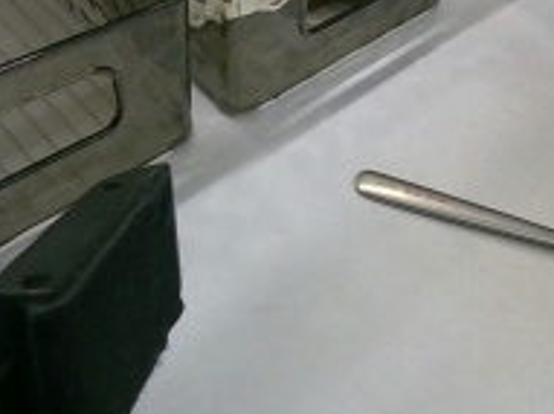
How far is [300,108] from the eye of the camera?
286 mm

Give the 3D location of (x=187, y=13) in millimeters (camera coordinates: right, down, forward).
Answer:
(-30, -66, 214)

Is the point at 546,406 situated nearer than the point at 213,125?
Yes

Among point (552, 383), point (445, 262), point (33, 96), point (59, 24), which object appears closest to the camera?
point (33, 96)

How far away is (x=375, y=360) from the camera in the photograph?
0.723ft

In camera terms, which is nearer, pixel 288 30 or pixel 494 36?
pixel 288 30

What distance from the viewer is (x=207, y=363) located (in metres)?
0.217

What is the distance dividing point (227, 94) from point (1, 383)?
213mm

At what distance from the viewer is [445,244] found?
248mm

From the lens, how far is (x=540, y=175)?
0.272 metres

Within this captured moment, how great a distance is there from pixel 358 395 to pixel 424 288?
1.93 inches

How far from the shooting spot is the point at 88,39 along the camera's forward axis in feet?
0.634

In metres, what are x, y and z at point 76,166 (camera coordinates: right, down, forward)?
(-0.070, -0.015, 0.232)

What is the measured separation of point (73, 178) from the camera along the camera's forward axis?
23.5cm

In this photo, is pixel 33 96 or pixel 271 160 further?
pixel 271 160

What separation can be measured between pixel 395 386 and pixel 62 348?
0.547 ft

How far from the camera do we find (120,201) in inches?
3.40

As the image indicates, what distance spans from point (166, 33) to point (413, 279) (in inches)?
4.98

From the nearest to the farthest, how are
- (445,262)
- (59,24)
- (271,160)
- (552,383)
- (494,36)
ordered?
1. (552,383)
2. (445,262)
3. (271,160)
4. (59,24)
5. (494,36)

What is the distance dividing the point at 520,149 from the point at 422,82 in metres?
0.058

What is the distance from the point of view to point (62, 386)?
0.069 metres

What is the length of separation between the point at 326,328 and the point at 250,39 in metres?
0.114

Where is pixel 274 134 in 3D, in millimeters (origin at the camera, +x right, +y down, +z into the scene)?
(-1, -32, 276)
